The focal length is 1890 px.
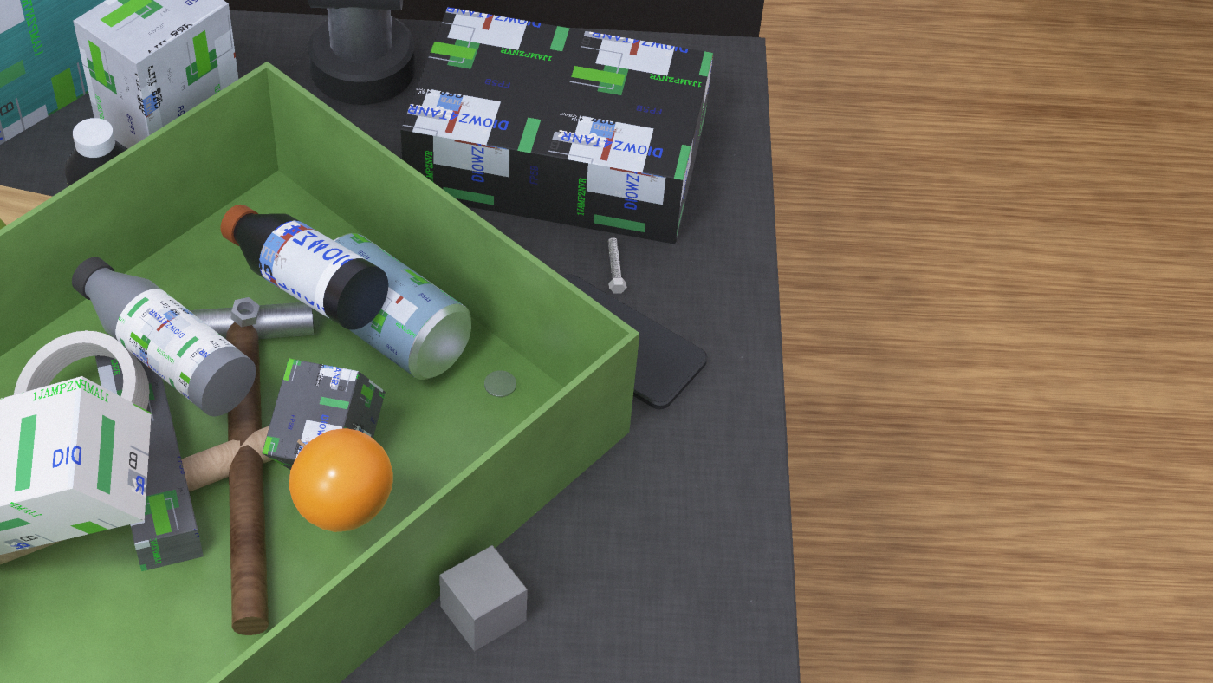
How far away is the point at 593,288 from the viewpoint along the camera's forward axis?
153.0 cm

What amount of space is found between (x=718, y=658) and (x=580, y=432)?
191 millimetres

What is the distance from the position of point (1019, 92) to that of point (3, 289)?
5.253 feet

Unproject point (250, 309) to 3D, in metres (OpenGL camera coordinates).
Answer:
(-0.276, 0.025, -1.465)

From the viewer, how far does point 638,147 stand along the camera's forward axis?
1534 mm

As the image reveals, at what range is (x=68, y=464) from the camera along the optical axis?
1.20 meters

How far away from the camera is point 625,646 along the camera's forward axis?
1.33 meters

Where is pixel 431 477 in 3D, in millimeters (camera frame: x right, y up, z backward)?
(-131, -101, -1411)

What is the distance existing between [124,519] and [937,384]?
125.9 cm

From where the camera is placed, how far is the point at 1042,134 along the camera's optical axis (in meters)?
2.56

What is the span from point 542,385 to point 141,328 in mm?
309

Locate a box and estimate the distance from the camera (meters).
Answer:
(559, 123), 1.547 meters

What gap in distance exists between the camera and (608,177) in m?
1.53

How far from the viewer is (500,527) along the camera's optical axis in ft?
4.47

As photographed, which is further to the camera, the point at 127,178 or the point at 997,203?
the point at 997,203

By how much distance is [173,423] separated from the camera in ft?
4.69

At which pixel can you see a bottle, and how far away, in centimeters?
(167, 337), 135.0 centimeters

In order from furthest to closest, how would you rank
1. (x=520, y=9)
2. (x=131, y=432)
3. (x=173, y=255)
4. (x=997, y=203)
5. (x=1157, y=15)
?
(x=1157, y=15) > (x=997, y=203) > (x=520, y=9) > (x=173, y=255) > (x=131, y=432)

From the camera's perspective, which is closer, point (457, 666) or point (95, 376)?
point (457, 666)
